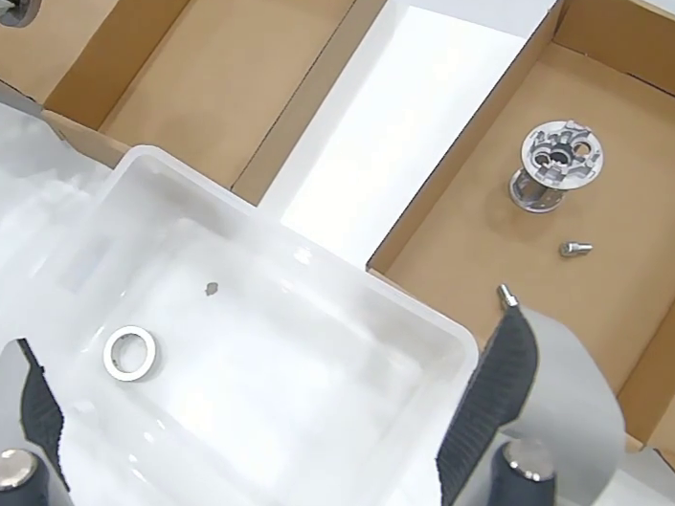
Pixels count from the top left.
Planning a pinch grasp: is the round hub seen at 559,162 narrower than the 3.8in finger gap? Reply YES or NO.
YES
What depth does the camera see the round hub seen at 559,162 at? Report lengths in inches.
13.4in
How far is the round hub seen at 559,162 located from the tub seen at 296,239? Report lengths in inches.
8.3in
